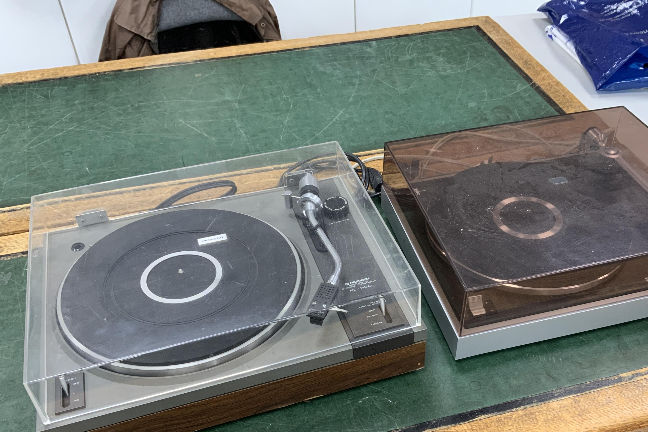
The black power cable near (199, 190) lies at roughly 110.5 cm from the camera.
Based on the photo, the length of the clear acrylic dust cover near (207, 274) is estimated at 42.5 cm.
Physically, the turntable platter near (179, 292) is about 27.6 cm in length.
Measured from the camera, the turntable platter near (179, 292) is 93.2 cm away.
